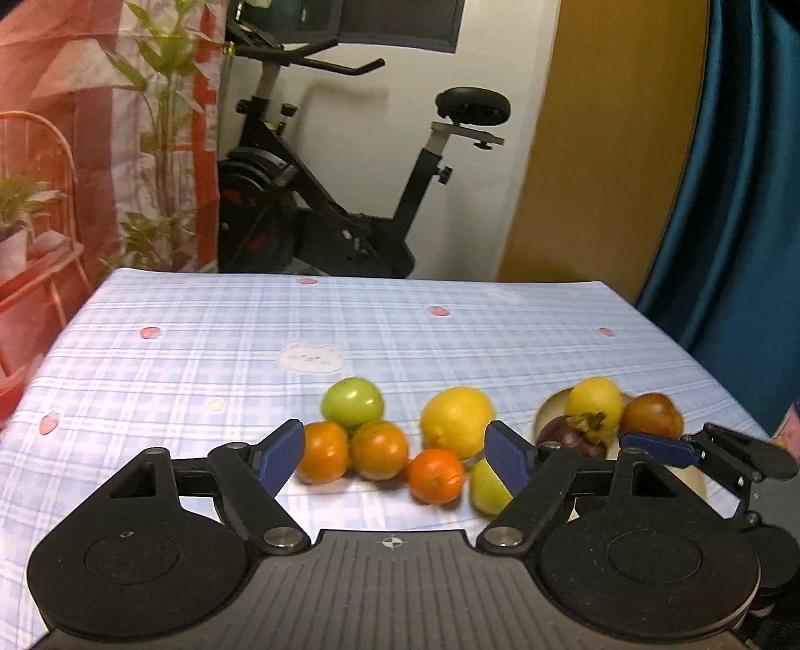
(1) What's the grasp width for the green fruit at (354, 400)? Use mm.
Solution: about 45mm
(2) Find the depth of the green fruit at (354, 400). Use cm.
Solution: about 25.5cm
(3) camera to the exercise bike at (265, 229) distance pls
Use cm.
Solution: about 110.1cm
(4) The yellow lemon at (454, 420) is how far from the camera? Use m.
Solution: about 0.246m
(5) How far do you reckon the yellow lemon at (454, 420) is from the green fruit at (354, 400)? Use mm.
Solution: about 70mm
